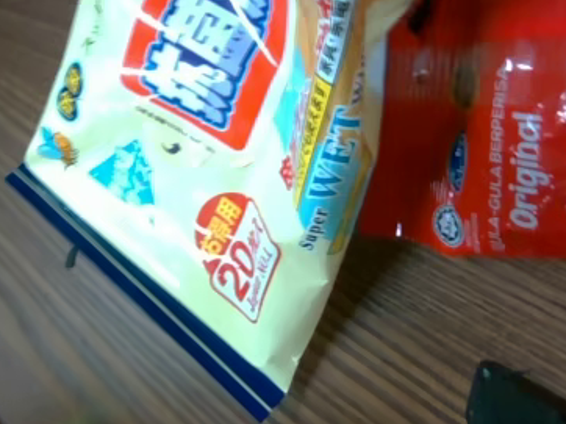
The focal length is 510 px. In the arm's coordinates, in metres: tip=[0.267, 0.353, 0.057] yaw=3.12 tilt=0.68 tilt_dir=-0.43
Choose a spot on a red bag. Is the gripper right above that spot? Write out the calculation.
Red bag: at (554, 154)
Where the gripper would land: (365, 283)
Error right in the picture: about 0.044 m
Error up in the picture: about 0.042 m
Picture right, in the arm's axes = (cos(yaw), sin(yaw)) = (cos(3.12), sin(3.12)) = (-1.000, 0.022)
Picture up, in the arm's axes = (-sin(yaw), cos(yaw)) = (-0.022, -1.000)
Move = error right * picture right + error up * picture up = 0.044 * (-1.000, 0.022) + 0.042 * (-0.022, -1.000) = (-0.045, -0.041) m
Target = tip + move = (0.267, 0.353) + (-0.045, -0.041) = (0.222, 0.312) m
Distance to move = sqrt((-0.045)^2 + (-0.041)^2) = 0.061 m
Lined up (within 0.02 m)? 0.061 >= 0.02, so no
